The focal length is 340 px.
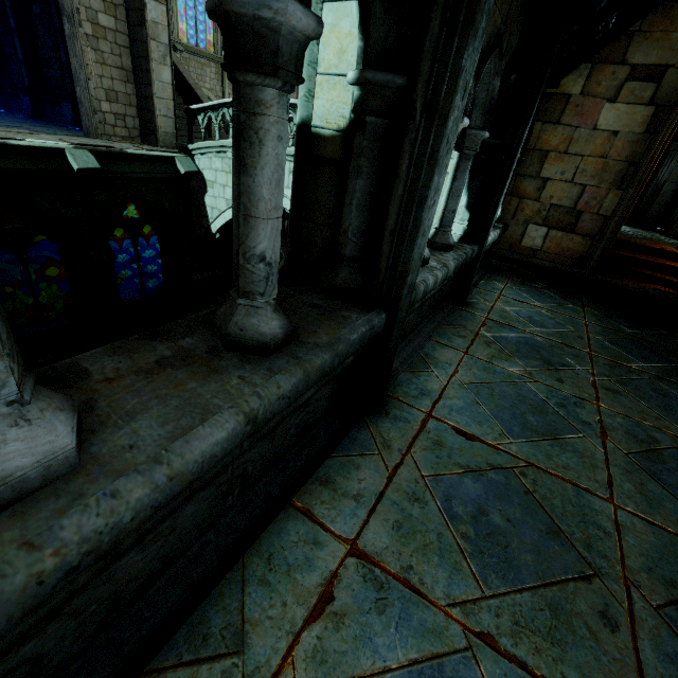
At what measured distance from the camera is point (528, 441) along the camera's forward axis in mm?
2811

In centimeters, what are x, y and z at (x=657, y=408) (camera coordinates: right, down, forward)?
(335, 73, 356)

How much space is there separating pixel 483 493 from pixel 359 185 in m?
2.15

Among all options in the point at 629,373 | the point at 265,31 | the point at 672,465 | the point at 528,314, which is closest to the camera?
the point at 265,31

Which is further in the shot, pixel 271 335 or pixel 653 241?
pixel 653 241

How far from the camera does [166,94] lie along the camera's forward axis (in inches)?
477

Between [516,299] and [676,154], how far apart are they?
10.1 meters

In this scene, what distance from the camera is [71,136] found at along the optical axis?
442 inches

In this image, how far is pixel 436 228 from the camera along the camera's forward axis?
13.3ft

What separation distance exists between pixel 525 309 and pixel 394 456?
4351 mm

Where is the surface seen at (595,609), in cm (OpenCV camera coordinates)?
(134, 141, 176)

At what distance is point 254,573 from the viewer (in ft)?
5.47

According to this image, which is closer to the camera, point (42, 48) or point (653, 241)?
point (653, 241)

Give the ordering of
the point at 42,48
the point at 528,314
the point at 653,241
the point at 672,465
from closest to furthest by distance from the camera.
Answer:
the point at 672,465
the point at 528,314
the point at 653,241
the point at 42,48

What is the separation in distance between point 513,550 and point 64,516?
219 centimetres

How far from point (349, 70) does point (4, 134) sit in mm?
11597

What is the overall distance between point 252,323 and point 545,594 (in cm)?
206

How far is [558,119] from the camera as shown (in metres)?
6.46

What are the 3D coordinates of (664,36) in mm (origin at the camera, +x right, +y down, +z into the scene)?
(5248, -4872, 5461)

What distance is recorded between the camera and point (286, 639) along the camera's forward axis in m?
1.47

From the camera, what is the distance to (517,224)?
292 inches

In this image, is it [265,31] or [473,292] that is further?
[473,292]

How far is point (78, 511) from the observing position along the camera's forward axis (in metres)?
0.87
